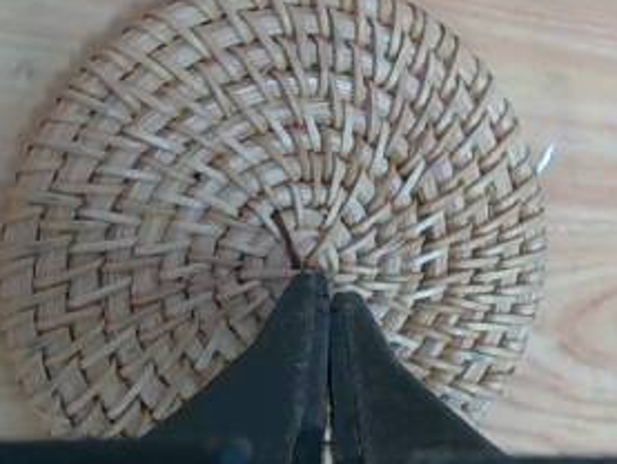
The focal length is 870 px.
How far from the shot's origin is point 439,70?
0.510ft

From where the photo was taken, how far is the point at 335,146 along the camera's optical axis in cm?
14.8

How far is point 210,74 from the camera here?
0.140 m

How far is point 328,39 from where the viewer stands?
14.7 centimetres

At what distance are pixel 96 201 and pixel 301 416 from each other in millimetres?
63

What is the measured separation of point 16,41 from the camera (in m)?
0.138

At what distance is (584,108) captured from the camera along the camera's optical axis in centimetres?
17.5

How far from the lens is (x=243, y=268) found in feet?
0.472

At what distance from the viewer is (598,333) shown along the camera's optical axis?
0.595ft

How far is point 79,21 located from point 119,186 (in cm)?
2.8

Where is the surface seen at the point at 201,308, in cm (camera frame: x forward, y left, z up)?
(14.3, 1.7, -1.2)

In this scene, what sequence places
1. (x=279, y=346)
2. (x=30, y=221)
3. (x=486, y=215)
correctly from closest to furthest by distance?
(x=279, y=346) → (x=30, y=221) → (x=486, y=215)

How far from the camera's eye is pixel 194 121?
0.140 metres

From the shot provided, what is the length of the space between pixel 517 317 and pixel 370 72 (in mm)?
55

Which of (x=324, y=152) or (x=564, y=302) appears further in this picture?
(x=564, y=302)

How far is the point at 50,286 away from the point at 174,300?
0.064ft

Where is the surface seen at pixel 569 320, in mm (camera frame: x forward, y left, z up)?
(179, -54, -18)

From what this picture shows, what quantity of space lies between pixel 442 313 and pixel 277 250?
0.116ft

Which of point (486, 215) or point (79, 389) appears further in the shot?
point (486, 215)

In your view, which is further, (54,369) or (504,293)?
(504,293)

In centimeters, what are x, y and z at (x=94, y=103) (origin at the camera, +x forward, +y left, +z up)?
(13.7, 3.4, 2.0)

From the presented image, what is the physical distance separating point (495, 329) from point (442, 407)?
0.248ft

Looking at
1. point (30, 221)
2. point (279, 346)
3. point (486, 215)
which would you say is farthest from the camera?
point (486, 215)
